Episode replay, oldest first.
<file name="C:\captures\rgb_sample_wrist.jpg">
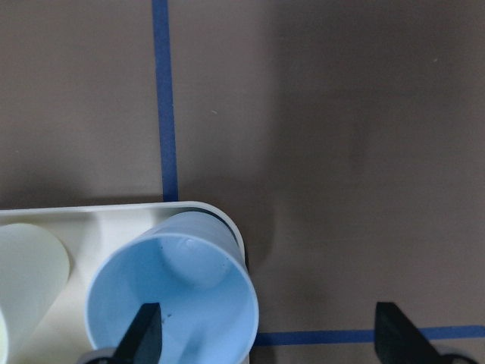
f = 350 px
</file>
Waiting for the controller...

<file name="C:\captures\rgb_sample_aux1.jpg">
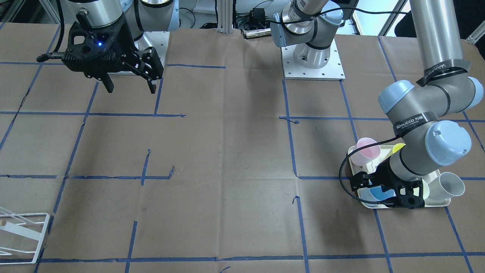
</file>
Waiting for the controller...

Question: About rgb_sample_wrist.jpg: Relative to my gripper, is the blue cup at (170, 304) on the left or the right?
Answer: left

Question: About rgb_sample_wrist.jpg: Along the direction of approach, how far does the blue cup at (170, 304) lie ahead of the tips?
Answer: about 0.053m

